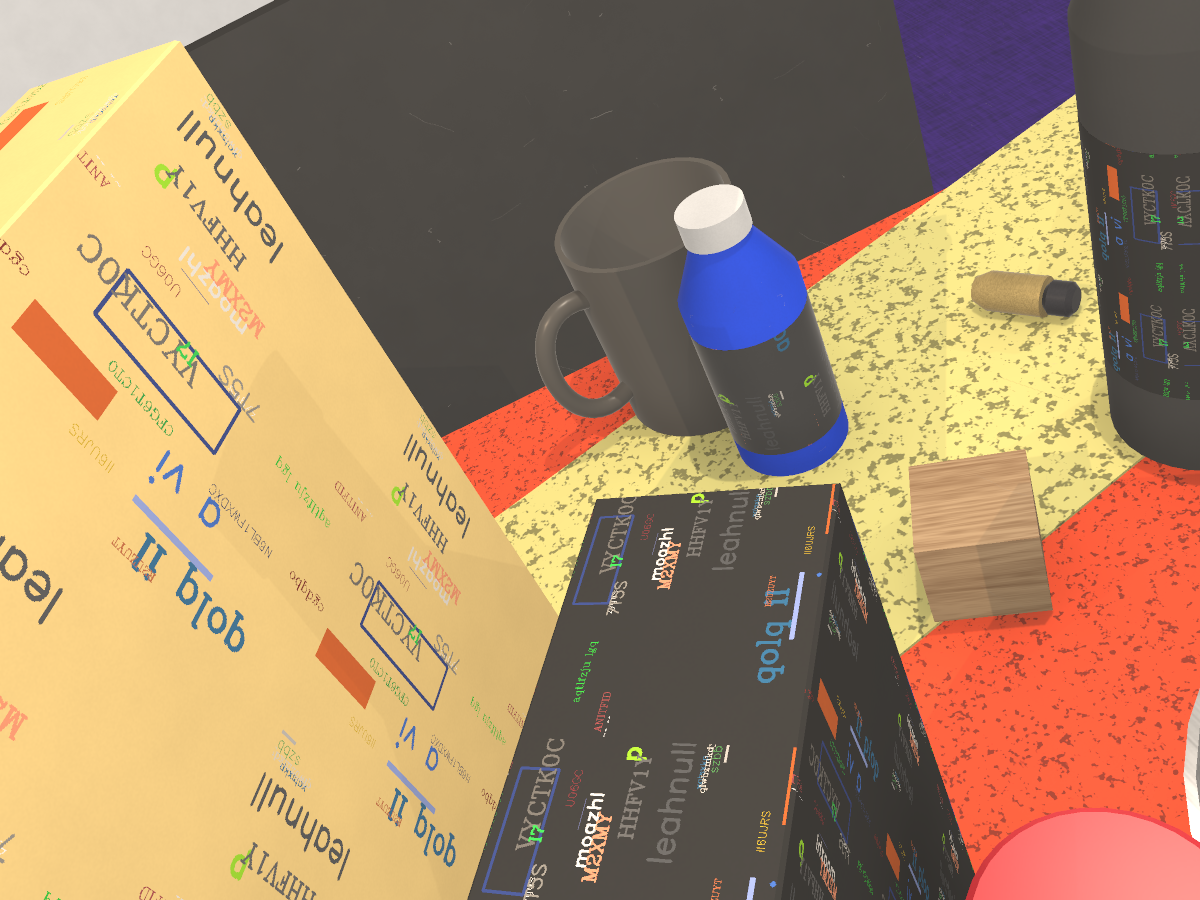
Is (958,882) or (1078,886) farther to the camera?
(958,882)

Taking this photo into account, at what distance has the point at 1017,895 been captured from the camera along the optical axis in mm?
244

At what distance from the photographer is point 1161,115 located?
0.35 meters

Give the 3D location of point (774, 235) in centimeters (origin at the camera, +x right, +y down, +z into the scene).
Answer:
(16.1, -19.8, 104.5)

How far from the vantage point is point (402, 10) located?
2.772 ft

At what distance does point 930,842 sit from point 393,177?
74.7 cm

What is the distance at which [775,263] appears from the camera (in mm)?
475

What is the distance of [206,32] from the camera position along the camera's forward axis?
299.1 centimetres

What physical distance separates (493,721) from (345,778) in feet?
0.27

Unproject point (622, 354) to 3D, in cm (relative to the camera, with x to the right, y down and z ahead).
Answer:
(1.1, -4.7, 55.6)

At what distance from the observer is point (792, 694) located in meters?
0.21

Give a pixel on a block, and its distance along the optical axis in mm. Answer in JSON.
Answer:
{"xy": [978, 537], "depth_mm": 417}

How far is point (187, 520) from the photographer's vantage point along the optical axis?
27.0 centimetres

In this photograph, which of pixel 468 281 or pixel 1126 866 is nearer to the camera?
pixel 1126 866

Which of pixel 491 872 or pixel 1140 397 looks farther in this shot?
pixel 1140 397

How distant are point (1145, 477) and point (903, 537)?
0.325ft

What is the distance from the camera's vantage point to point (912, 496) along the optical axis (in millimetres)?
442

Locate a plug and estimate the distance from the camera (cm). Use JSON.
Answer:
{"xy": [1025, 294], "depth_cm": 53.8}

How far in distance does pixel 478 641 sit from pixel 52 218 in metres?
0.20
